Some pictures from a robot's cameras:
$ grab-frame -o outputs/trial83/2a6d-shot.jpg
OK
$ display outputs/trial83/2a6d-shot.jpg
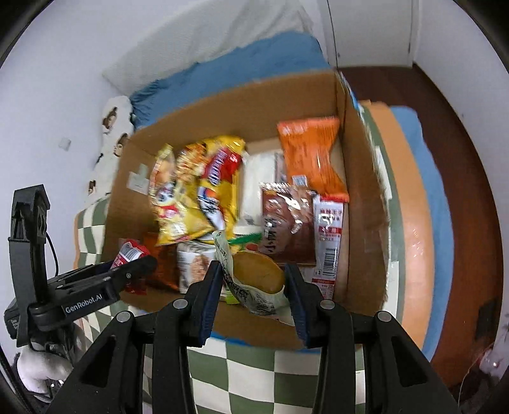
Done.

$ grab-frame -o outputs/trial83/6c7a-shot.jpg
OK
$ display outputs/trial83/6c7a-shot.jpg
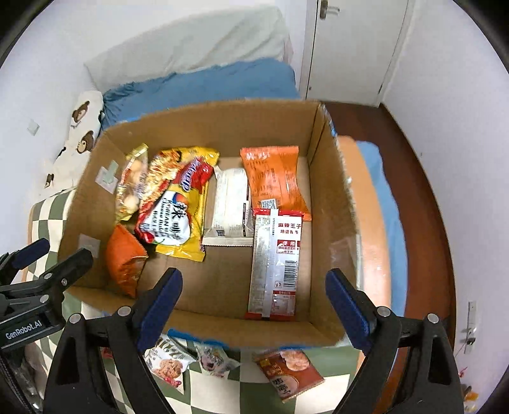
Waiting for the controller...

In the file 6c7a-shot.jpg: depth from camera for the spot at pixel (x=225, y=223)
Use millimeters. about 232mm
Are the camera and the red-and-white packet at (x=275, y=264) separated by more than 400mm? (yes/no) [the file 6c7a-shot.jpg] no
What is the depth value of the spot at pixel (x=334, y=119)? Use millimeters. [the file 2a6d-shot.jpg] about 201mm
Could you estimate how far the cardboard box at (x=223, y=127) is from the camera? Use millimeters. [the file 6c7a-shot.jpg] about 242mm
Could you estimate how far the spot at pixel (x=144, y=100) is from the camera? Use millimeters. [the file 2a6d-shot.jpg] about 1150mm
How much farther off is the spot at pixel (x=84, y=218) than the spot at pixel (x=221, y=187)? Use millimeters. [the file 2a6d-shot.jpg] about 154mm
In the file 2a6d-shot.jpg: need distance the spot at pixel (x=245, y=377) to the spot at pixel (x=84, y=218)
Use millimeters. about 555mm
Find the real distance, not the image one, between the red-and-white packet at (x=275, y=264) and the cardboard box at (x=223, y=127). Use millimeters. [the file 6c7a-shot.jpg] about 186mm
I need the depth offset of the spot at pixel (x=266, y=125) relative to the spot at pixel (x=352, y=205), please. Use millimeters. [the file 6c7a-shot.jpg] about 85mm
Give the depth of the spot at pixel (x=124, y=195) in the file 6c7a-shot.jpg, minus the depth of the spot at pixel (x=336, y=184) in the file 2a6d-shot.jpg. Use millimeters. 39mm
